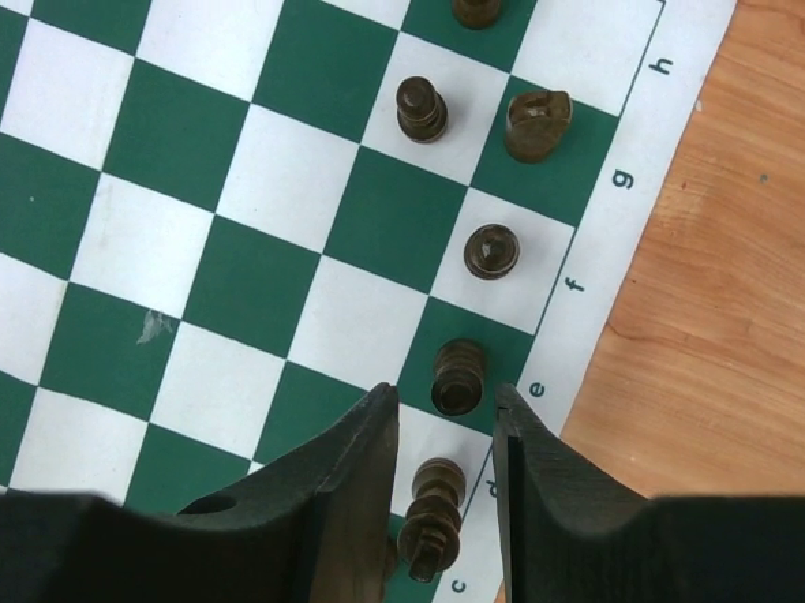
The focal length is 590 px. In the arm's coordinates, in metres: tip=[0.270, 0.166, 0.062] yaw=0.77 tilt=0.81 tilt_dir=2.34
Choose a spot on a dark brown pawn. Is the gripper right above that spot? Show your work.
Dark brown pawn: pixel (423, 115)
Going straight down, the gripper lands at: (445, 397)
Error right in the picture: about -0.007 m
Error up in the picture: about 0.076 m
Picture right, in the arm's axes = (cos(yaw), sin(yaw)) = (cos(0.77), sin(0.77)) = (0.718, 0.696)
Picture up, in the arm's axes = (-sin(yaw), cos(yaw)) = (-0.696, 0.718)
Move = error right * picture right + error up * picture up = -0.007 * (0.718, 0.696) + 0.076 * (-0.696, 0.718) = (-0.058, 0.050) m
New position = tip + move = (0.270, 0.166) + (-0.058, 0.050) = (0.212, 0.216) m
Distance to move = sqrt((-0.058)^2 + 0.050^2) = 0.077 m
Lined up (within 0.02 m)? 0.077 >= 0.02, so no
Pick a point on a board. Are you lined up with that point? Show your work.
Board: pixel (182, 224)
Going straight down, the gripper lands at: (445, 397)
Error right in the picture: about -0.087 m
Error up in the picture: about 0.048 m
Picture right, in the arm's axes = (cos(yaw), sin(yaw)) = (cos(0.77), sin(0.77)) = (0.718, 0.696)
Picture up, in the arm's axes = (-sin(yaw), cos(yaw)) = (-0.696, 0.718)
Move = error right * picture right + error up * picture up = -0.087 * (0.718, 0.696) + 0.048 * (-0.696, 0.718) = (-0.096, -0.026) m
New position = tip + move = (0.270, 0.166) + (-0.096, -0.026) = (0.174, 0.140) m
Distance to move = sqrt((-0.096)^2 + (-0.026)^2) = 0.099 m
Lined up (within 0.02 m)? 0.099 >= 0.02, so no
